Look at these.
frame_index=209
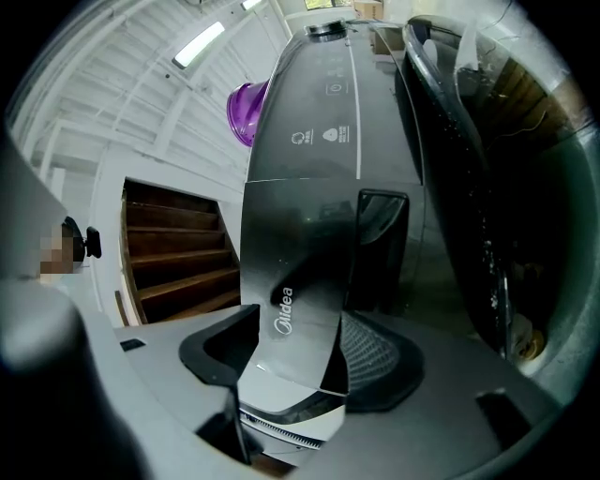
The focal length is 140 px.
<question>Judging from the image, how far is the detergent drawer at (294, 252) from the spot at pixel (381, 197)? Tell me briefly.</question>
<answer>Looks like 2.3 inches.</answer>
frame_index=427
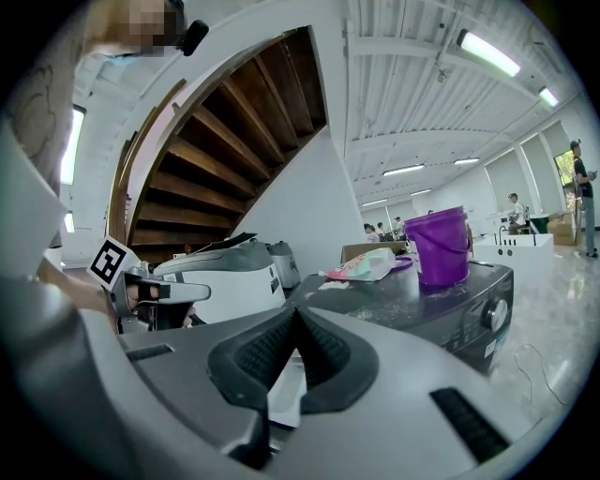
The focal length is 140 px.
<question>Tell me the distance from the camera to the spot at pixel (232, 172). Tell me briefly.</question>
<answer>Estimated at 51.4 inches.</answer>
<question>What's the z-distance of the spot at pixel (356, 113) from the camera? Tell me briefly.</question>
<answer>Roughly 58.5 inches.</answer>
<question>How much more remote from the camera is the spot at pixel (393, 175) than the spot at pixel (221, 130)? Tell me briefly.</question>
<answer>The spot at pixel (393, 175) is farther by 92.5 inches.</answer>
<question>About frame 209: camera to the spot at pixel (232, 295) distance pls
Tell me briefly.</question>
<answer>58.1 inches or so.</answer>
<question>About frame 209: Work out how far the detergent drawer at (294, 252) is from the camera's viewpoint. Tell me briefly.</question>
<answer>3.4 inches, roughly.</answer>
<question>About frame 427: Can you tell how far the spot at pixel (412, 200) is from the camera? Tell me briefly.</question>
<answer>Roughly 138.9 inches.</answer>
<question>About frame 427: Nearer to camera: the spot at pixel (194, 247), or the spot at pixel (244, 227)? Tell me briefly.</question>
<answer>The spot at pixel (194, 247) is closer.</answer>
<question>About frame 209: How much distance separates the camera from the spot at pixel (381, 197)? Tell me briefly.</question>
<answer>Roughly 2.8 inches.</answer>
